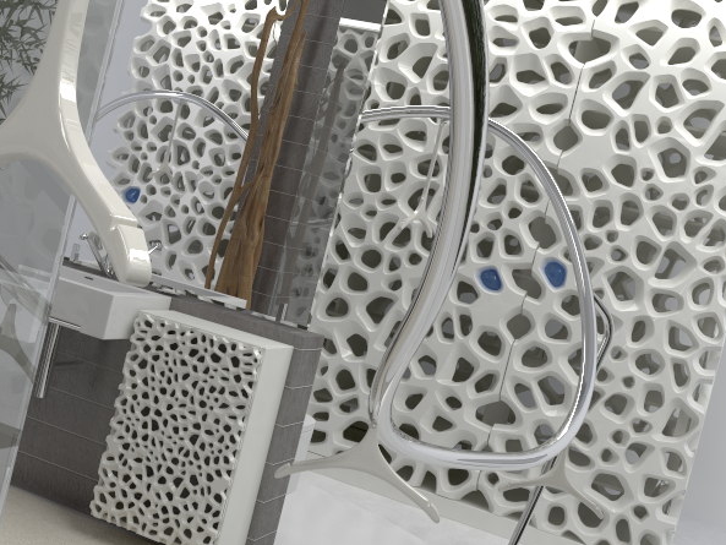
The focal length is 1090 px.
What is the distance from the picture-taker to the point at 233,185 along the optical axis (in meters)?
3.91

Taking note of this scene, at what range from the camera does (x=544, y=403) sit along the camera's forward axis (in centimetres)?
580

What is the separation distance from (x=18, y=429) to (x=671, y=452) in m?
4.27

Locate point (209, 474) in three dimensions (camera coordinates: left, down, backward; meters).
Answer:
(0.53, 0.70, -3.75)

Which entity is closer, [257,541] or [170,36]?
[257,541]

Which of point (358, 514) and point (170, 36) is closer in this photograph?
point (170, 36)

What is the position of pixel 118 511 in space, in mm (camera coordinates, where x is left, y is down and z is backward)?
(810, 789, -3565)

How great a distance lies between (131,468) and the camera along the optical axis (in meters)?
3.79

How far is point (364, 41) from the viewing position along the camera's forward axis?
3770 millimetres

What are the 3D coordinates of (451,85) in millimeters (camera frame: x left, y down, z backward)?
(-131, -280, -1630)

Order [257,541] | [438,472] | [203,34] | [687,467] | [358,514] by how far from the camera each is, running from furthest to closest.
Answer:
1. [438,472]
2. [687,467]
3. [358,514]
4. [203,34]
5. [257,541]

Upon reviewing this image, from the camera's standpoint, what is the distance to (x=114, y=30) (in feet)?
7.23

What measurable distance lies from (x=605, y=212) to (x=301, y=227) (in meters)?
3.08

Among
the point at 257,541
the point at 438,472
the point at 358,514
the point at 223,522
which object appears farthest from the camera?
the point at 438,472

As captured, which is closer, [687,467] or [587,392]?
[587,392]

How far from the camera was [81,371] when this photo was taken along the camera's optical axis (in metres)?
3.93

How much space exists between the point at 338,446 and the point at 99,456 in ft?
7.82

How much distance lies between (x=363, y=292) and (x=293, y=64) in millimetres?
2454

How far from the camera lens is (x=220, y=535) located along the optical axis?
11.4 feet

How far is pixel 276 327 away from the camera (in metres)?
3.71

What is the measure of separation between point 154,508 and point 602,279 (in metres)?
2.99

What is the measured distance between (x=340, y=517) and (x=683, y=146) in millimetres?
2560

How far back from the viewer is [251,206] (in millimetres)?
3882
